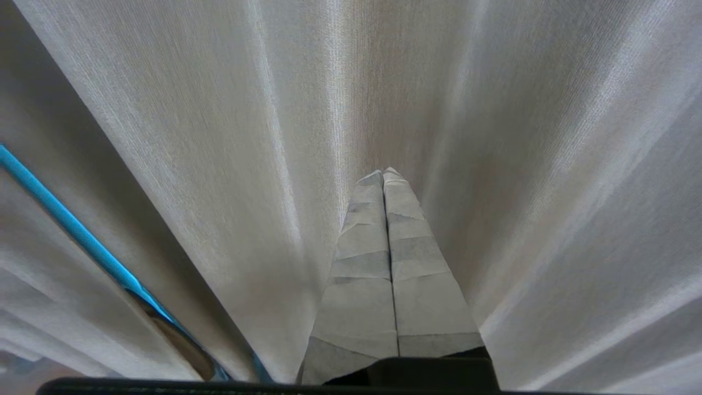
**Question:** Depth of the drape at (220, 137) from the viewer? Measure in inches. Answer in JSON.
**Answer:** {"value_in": 20.8}

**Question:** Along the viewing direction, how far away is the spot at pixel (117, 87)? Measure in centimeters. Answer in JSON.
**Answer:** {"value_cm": 45.9}

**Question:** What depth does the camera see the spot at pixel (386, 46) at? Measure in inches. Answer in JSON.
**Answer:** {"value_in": 17.0}

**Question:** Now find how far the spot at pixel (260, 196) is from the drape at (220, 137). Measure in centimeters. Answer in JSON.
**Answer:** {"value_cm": 13.1}

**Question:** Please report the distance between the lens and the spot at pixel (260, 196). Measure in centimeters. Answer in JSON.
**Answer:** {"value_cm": 61.9}

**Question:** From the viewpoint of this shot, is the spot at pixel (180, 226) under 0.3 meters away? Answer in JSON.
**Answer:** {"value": false}

